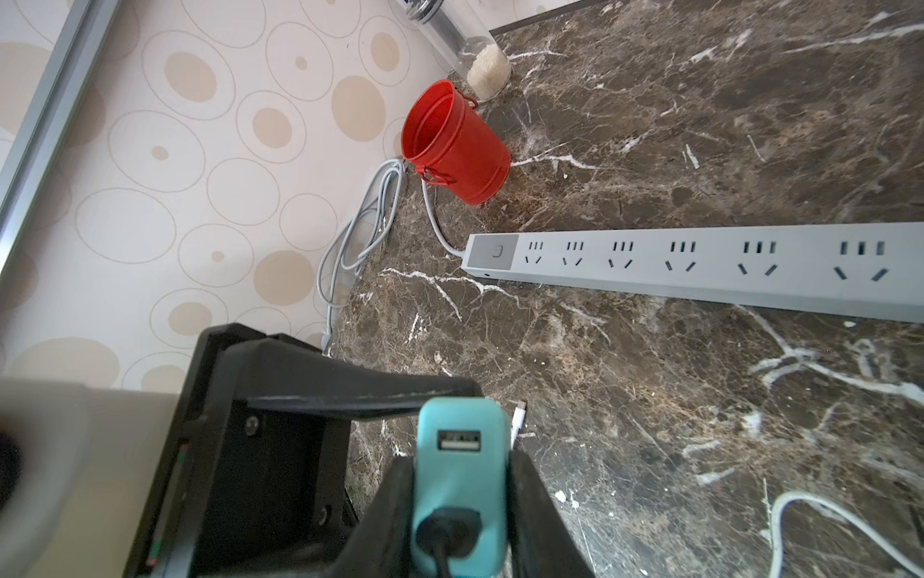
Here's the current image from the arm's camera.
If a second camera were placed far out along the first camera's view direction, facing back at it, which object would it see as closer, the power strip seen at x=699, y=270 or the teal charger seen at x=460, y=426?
the power strip
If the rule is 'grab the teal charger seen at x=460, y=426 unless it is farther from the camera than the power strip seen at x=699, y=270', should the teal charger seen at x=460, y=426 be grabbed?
yes
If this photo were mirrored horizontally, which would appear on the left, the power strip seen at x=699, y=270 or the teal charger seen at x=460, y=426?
the power strip
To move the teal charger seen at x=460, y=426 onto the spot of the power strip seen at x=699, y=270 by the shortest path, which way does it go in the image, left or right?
right
